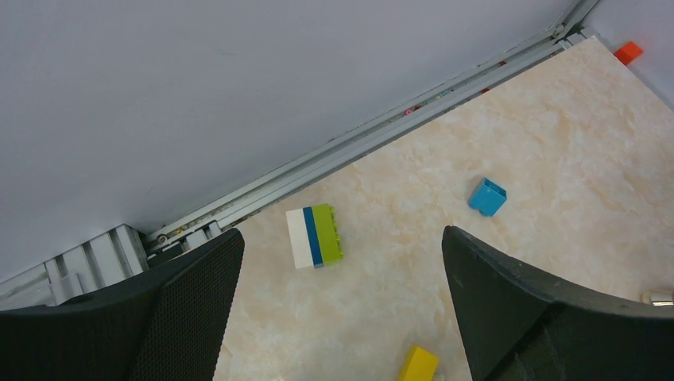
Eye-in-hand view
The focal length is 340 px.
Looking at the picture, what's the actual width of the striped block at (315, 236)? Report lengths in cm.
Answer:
4.9 cm.
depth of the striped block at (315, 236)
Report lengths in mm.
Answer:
367 mm.
